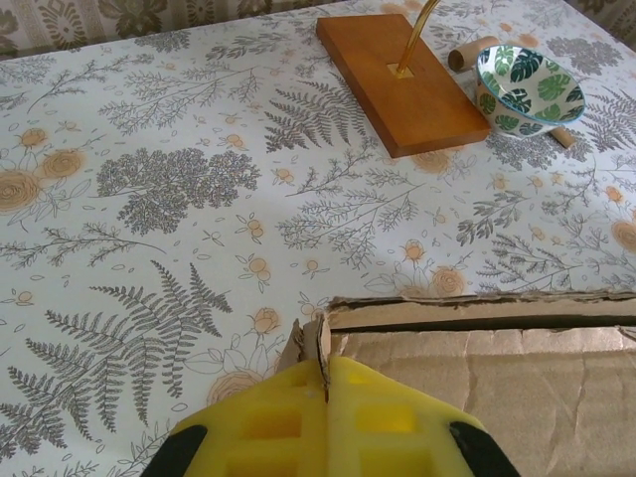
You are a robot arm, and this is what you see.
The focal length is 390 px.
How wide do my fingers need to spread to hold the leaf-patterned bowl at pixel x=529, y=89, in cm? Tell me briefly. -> The real-world width of the leaf-patterned bowl at pixel x=529, y=89 is close to 11.9 cm.
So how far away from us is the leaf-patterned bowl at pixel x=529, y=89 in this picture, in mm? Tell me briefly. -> The distance from the camera to the leaf-patterned bowl at pixel x=529, y=89 is 449 mm.
